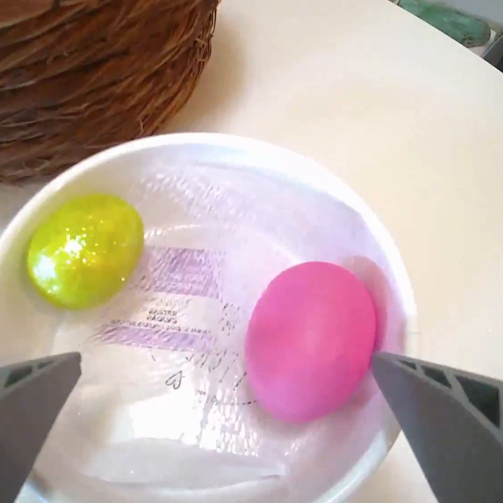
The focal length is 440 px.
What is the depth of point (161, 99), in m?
0.217
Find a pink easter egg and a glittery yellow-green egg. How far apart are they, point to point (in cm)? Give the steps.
Pink easter egg: pixel (311, 339), depth ≈ 12.9 cm
Glittery yellow-green egg: pixel (86, 251), depth ≈ 14.1 cm
Gap across the image ≈ 7.5 cm
Depth gap = 14.1 − 12.9 = 1.2 cm
Straight-line distance = √(gap across the image² + depth gap²) = √(7.5² + 1.2²) = 7.6 cm
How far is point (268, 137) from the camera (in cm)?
24.4
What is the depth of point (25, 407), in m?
0.087
